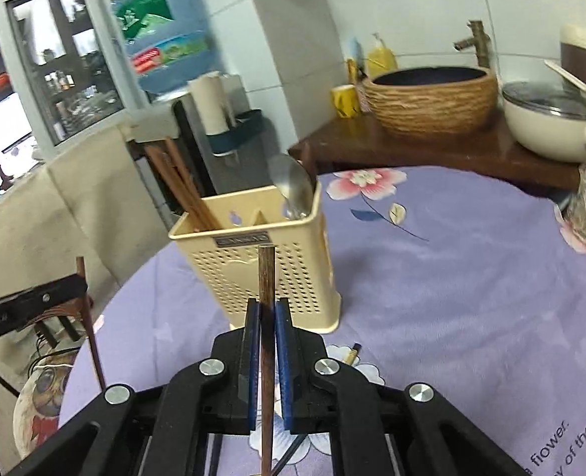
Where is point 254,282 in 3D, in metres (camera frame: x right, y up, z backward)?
(-0.037, -0.044, -0.297)

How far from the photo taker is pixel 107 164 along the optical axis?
3.001ft

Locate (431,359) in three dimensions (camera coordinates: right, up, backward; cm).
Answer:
(13.7, -11.8, -26.2)

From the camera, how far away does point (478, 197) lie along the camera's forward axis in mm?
442

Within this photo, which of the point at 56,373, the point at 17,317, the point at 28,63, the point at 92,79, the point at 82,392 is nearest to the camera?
the point at 17,317

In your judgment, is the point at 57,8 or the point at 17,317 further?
the point at 57,8

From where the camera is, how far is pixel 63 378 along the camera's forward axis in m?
0.46

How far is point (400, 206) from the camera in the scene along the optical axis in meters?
0.48

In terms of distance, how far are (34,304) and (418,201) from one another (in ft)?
1.69

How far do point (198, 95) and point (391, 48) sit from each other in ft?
2.30

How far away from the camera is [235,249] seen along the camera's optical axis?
273 millimetres

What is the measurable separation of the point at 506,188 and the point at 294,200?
0.41 meters

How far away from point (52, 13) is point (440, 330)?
4.762 feet

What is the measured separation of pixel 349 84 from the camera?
99.9 centimetres

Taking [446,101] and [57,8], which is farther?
[57,8]

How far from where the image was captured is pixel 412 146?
676mm

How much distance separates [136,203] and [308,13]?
933 millimetres

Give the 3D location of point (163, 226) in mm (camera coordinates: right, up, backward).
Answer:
(-511, 44, -1145)

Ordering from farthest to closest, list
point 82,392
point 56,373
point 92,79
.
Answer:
point 92,79
point 56,373
point 82,392

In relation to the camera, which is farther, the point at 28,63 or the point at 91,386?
the point at 28,63

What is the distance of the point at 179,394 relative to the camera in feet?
0.21

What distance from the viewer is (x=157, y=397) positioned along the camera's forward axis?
0.216 ft

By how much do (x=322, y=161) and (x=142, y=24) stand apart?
682mm
